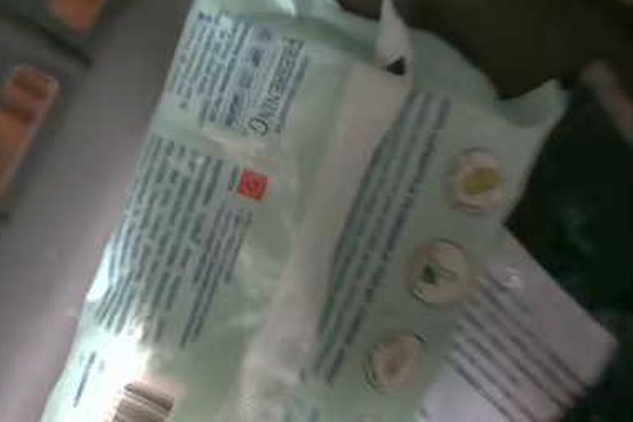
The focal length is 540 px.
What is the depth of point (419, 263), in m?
0.104
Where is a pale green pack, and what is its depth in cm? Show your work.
Position in the image: (333, 171)
Endpoints: (124, 213), (449, 339)
Size in pixels = √((449 − 124)² + (339 − 213)²) = 349 px
Real size ≈ 7.2 cm
Depth = focal length × real size ÷ size in pixels = 540 × 7.2 ÷ 349 = 11.1 cm
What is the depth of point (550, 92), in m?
0.124
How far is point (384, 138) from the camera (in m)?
0.105
